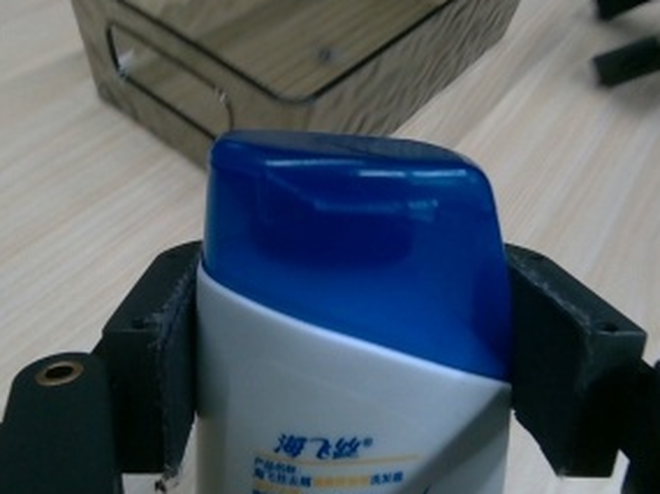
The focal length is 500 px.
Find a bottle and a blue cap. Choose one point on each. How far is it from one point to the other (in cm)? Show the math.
Bottle: at (355, 304), depth ≈ 7.4 cm
Blue cap: at (353, 235), depth ≈ 7.4 cm
Difference across the image ≈ 1.0 cm
Depth difference = 7.4 - 7.4 = 0.0 cm
Distance = sqrt(difference across the image^2 + depth difference^2) = sqrt(1.0^2 + 0.0^2) = 1.0 cm
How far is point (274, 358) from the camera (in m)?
0.074
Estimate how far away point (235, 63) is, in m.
0.323
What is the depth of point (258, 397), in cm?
7.6
